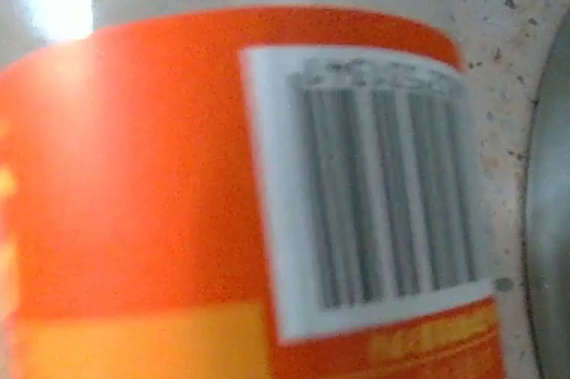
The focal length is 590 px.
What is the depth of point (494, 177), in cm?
12.7
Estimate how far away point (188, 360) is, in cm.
5.3
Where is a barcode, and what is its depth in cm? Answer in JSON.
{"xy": [363, 143], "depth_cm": 5.8}
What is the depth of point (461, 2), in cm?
12.7
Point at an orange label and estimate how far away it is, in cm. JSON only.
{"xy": [243, 253], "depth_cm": 5.3}
